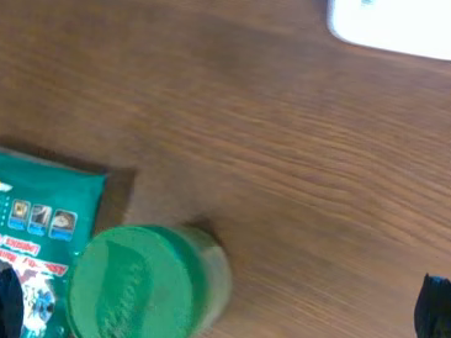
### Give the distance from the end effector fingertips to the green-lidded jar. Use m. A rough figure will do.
~0.10 meters

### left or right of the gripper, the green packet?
Left

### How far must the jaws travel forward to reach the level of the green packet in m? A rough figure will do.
~0.17 meters

